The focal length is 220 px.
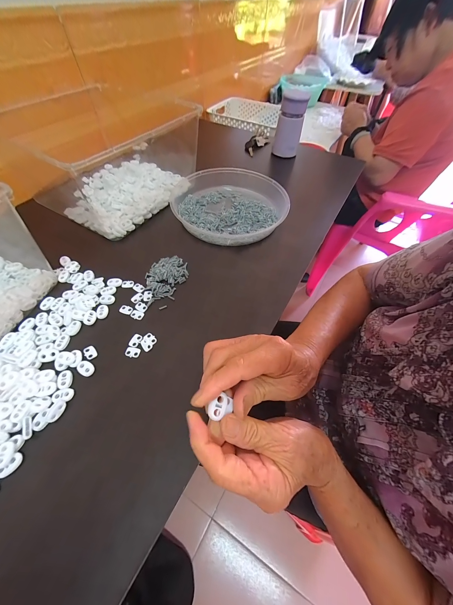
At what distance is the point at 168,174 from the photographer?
1.785ft

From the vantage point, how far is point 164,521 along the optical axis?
0.202 metres

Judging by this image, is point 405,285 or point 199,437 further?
point 405,285

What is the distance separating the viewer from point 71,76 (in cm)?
47.3

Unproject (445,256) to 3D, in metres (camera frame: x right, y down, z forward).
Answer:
(0.212, -0.045, 0.211)

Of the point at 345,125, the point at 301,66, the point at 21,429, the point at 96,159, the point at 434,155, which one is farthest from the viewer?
the point at 301,66

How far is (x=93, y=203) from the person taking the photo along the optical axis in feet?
1.526

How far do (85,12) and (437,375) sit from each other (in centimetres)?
83.1

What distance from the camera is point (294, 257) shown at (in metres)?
0.404

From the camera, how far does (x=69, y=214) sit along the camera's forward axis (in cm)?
44.2

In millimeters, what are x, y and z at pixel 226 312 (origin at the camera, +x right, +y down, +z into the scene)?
(1, 15, 338)

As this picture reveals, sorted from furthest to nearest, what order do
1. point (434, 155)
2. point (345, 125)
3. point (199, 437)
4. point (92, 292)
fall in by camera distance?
point (345, 125), point (434, 155), point (92, 292), point (199, 437)

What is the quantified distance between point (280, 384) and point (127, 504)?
0.186 m

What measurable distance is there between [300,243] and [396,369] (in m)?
0.279

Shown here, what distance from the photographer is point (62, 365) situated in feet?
0.897

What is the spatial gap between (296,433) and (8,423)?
294 millimetres

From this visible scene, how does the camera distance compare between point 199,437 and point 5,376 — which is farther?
point 5,376

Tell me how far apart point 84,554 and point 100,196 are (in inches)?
22.16

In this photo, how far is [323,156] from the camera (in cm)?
64.3

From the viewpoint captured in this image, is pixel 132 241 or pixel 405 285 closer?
pixel 405 285

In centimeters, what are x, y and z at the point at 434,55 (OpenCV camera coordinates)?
(68.7, -81.4, 72.0)

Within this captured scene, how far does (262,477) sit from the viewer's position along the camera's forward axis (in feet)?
0.508

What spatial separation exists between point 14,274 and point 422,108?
3.619ft
